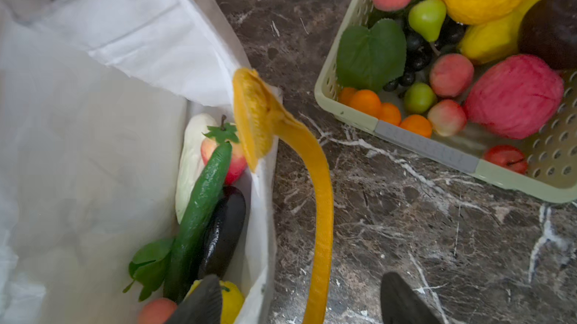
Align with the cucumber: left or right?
Left.
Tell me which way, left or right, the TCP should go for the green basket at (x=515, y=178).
I'd say right.
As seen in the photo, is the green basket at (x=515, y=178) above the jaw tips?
Yes.
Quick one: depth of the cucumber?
Roughly 25.4 centimetres from the viewpoint.
